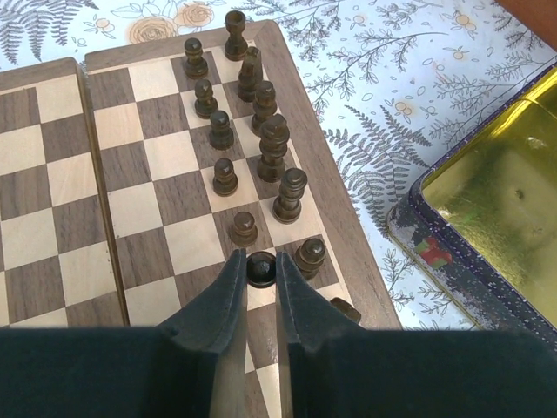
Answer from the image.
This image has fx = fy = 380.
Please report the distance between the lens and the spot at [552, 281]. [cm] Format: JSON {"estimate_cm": 24.7}
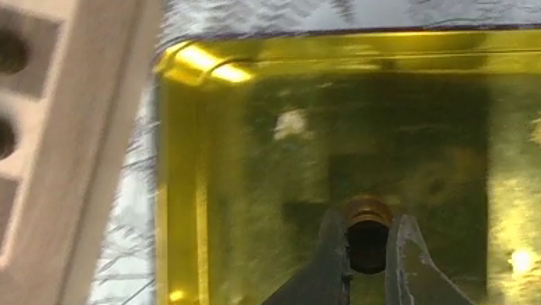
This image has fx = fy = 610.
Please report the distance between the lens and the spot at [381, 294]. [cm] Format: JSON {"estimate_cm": 9.0}
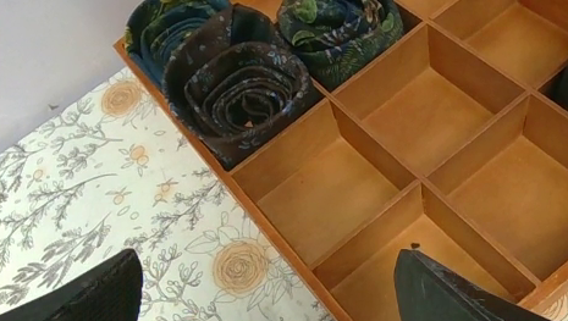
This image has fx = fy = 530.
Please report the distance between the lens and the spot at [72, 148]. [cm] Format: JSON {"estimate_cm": 45.0}
